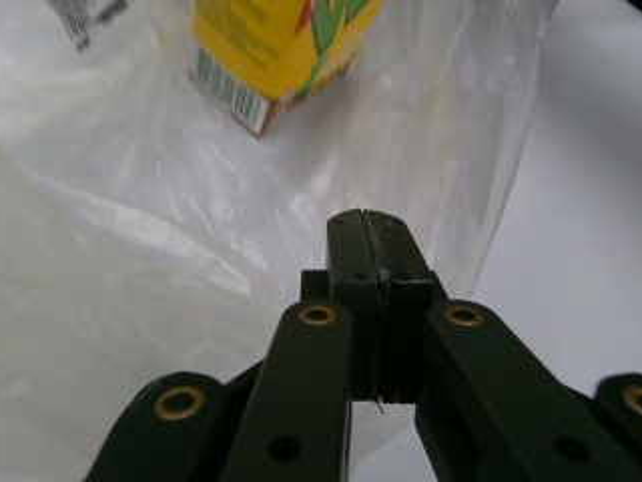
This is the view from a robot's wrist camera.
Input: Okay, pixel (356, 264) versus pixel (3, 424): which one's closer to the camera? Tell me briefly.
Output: The nearer one is pixel (356, 264).
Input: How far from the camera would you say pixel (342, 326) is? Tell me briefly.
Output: The camera is 72 mm from pixel (342, 326).
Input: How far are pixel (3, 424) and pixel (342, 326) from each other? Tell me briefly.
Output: About 106 mm.
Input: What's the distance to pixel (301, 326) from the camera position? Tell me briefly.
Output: 73 mm.
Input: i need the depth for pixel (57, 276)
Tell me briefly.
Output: 137 mm from the camera.
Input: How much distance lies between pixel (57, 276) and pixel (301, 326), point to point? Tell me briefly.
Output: Looks like 103 mm.
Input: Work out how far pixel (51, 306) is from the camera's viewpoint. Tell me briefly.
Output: Approximately 134 mm.
